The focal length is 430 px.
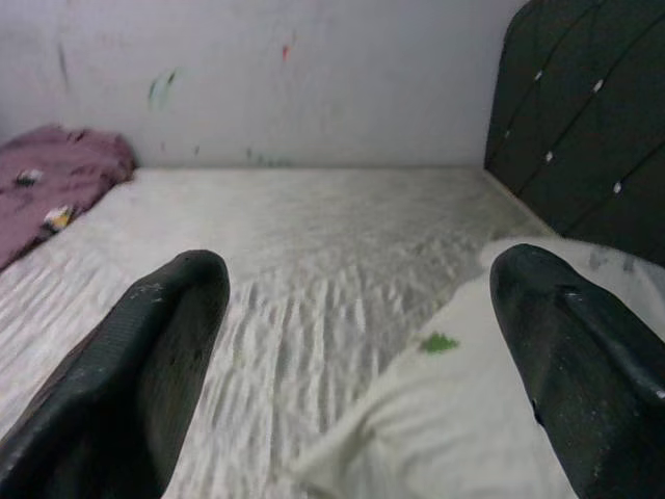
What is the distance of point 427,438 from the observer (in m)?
0.400

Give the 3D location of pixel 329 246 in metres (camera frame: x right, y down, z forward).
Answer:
(-0.010, -0.005, 0.977)

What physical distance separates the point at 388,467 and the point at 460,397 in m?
0.099

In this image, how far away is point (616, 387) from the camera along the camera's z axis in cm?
6.1

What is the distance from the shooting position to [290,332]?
2.350ft

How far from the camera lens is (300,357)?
0.663 metres

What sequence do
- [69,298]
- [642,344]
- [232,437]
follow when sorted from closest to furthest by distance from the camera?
1. [642,344]
2. [232,437]
3. [69,298]

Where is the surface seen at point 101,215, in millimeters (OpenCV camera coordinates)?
(-628, -90, 1138)

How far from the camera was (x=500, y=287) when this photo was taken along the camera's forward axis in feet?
0.332

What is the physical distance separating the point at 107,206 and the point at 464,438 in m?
1.149

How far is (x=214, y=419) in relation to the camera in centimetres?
55.9

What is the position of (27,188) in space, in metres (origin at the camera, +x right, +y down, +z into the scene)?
(-0.883, -0.174, 1.213)

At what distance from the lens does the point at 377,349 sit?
0.680 m

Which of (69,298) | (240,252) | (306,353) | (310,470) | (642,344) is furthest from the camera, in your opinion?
(240,252)

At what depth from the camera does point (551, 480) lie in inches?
13.52

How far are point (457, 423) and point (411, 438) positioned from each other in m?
0.046

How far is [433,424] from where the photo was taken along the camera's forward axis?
40.4 cm

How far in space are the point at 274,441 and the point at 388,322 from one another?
0.291m

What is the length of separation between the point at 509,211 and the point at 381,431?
89.7cm

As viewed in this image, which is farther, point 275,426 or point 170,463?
point 275,426

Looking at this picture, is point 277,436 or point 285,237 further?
point 285,237

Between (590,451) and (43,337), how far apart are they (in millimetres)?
836
